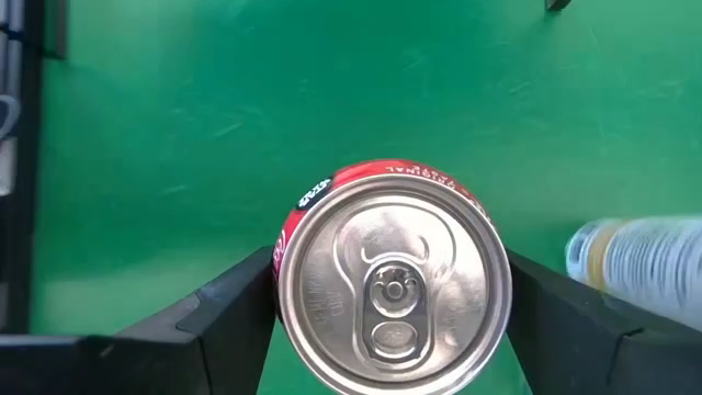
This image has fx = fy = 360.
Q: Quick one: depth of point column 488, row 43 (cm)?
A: 26.3 cm
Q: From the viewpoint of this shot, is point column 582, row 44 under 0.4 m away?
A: yes
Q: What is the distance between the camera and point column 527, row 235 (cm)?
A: 25.0 cm
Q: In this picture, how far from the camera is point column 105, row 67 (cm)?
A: 29.5 cm
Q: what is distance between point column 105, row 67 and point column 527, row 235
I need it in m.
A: 0.360 m
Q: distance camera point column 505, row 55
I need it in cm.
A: 26.1 cm
